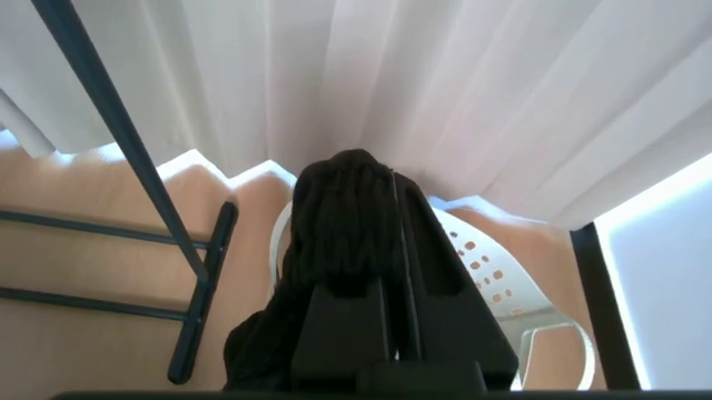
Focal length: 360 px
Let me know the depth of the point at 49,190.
approx. 87.4 cm

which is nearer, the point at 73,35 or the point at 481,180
the point at 73,35

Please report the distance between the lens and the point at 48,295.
approx. 74.6 cm

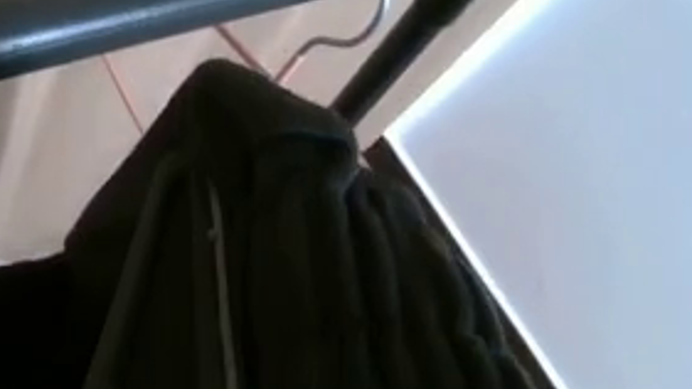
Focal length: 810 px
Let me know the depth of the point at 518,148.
approx. 167.1 cm

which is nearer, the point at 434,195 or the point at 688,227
the point at 688,227

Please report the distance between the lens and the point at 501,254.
approx. 178.2 cm

